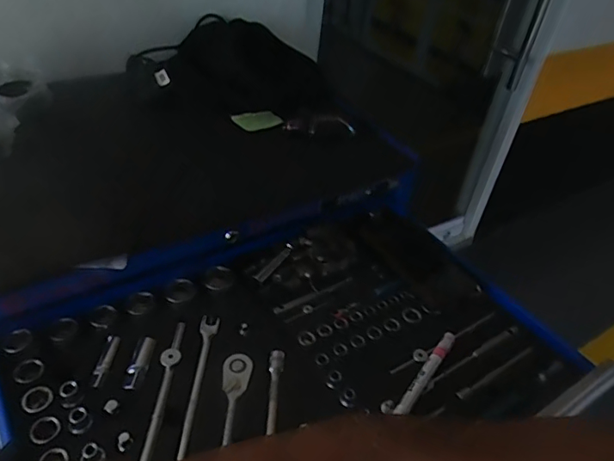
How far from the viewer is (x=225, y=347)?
1.905 feet

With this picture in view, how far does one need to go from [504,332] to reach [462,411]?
0.144m

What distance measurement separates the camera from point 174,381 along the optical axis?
53.5cm

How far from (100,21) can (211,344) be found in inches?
24.76

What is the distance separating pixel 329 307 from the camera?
2.167 feet

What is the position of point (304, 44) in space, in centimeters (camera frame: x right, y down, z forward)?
(-0.5, -41.3, 109.5)

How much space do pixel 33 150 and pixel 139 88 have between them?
0.216 meters

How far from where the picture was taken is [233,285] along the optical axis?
0.644 metres

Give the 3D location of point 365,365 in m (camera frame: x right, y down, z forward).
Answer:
(0.066, 0.155, 0.564)

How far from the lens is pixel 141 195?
71.3cm

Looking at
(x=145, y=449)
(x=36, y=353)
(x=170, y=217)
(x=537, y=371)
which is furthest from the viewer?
(x=170, y=217)

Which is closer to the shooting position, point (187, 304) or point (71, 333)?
point (71, 333)

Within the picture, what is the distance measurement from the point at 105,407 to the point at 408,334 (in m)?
0.350

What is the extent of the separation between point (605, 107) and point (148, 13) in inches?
75.41

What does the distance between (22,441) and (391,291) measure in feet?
1.456

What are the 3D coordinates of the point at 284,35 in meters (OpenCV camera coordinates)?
(-0.049, -0.419, 1.061)

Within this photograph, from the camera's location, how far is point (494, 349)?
0.610 metres

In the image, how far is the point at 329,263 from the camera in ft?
2.262

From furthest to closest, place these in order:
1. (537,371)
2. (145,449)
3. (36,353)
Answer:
(537,371)
(36,353)
(145,449)

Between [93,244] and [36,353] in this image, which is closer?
[36,353]

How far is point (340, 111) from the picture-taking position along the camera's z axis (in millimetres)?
817

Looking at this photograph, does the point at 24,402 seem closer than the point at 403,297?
Yes

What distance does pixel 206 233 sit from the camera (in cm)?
68.3
